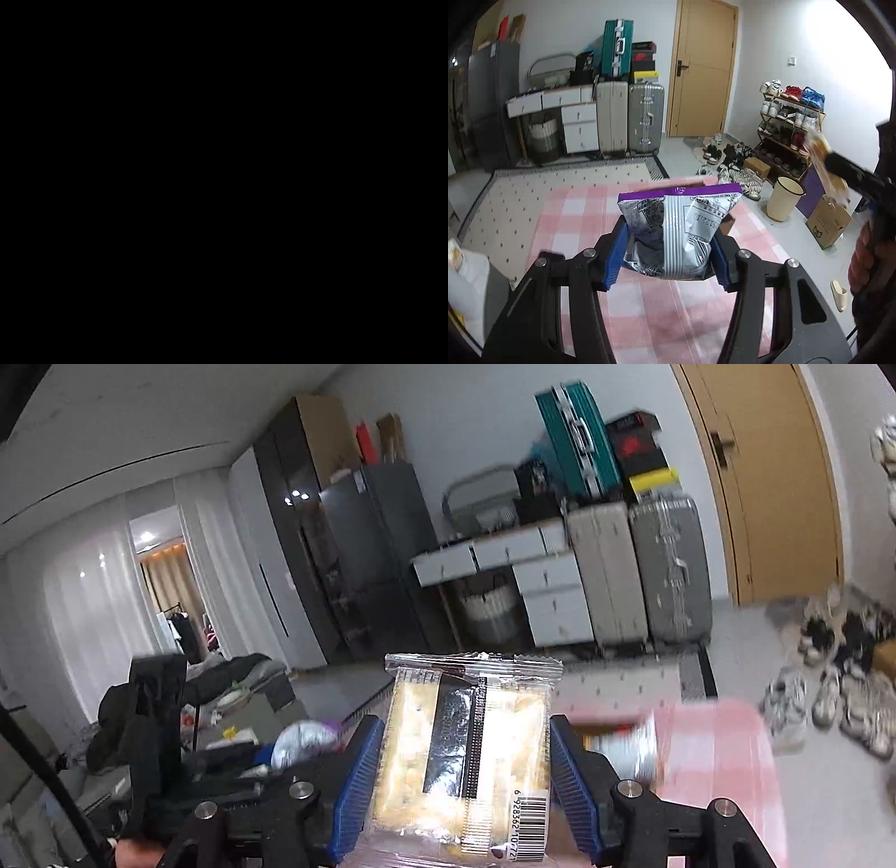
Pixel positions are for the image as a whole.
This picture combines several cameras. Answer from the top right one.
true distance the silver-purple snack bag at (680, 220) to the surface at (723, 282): 4.0 cm
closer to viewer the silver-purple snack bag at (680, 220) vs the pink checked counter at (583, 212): the silver-purple snack bag
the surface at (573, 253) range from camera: 36.3 cm
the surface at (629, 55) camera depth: 130.8 cm
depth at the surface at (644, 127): 167.5 cm
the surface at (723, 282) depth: 6.7 cm
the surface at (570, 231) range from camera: 42.2 cm
